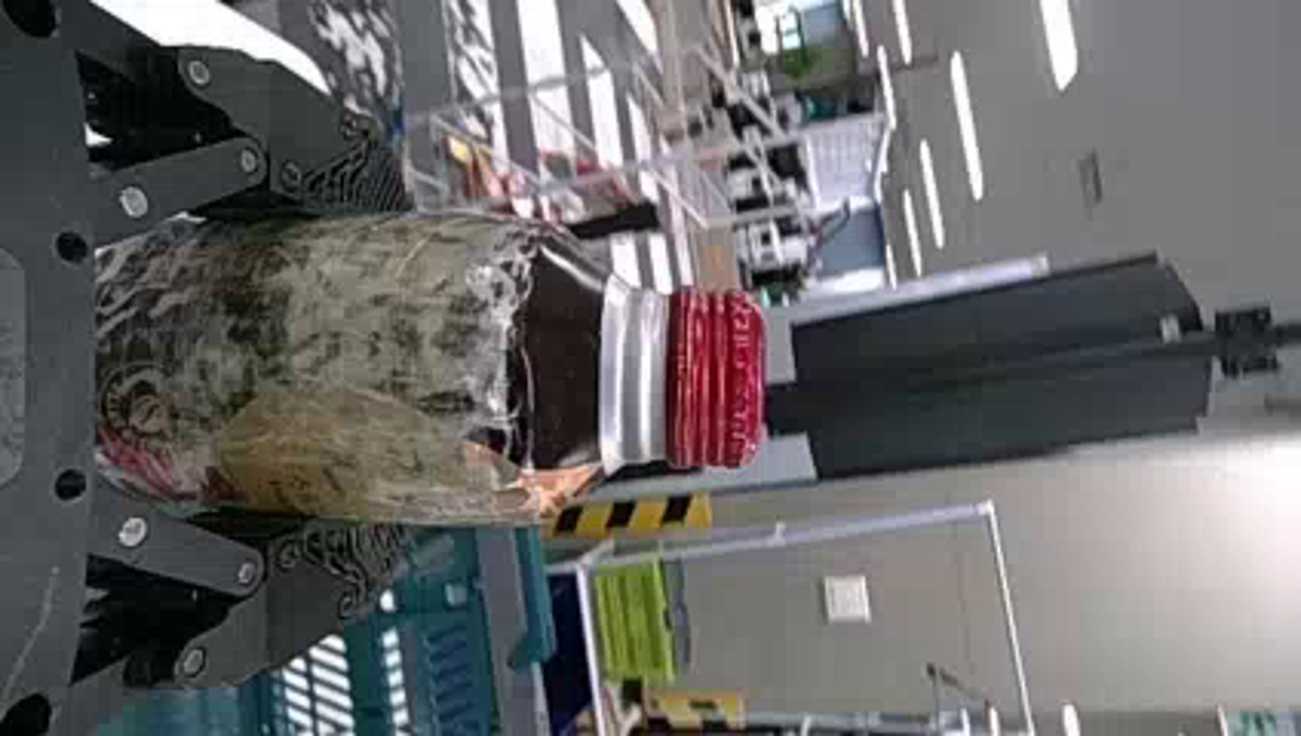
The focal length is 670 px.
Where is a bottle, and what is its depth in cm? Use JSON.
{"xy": [385, 366], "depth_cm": 11.8}
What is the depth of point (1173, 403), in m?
1.210
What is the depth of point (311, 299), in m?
0.126
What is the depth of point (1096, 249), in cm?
354.1
